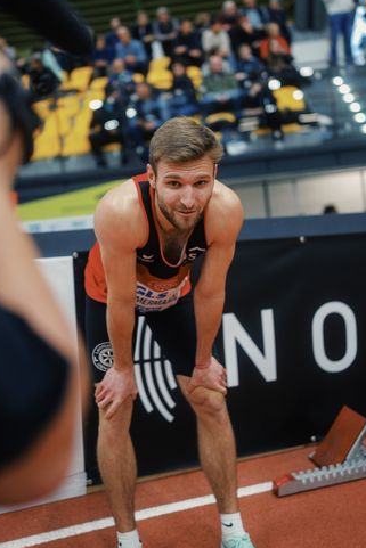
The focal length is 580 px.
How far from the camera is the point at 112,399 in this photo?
7.77 feet

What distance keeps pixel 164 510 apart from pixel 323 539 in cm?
79

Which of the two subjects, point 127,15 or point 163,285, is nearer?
point 163,285

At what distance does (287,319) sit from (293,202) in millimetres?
7473

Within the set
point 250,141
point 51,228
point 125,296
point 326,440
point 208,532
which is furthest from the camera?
point 250,141

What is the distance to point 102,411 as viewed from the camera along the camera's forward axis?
2445mm

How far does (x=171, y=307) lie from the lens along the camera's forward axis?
263 centimetres

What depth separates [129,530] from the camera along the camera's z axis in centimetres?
237

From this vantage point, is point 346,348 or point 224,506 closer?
point 224,506

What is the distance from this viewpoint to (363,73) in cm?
967

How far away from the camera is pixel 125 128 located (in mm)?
8752

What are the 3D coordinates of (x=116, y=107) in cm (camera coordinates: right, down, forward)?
(-100, -251, 867)

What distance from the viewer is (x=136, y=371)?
320cm

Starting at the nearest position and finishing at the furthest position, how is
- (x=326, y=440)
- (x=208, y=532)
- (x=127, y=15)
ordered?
(x=208, y=532), (x=326, y=440), (x=127, y=15)

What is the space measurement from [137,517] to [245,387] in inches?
36.8

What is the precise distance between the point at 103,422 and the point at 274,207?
28.2 ft

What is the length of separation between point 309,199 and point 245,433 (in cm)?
780

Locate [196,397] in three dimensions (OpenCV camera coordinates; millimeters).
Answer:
(57, 518, 2472)

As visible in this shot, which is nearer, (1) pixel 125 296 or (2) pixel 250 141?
(1) pixel 125 296

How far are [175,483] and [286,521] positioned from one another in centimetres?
72

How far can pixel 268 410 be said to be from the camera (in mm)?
3437

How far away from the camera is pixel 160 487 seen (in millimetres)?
3205

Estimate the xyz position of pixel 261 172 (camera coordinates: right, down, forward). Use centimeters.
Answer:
(130, -168, 959)
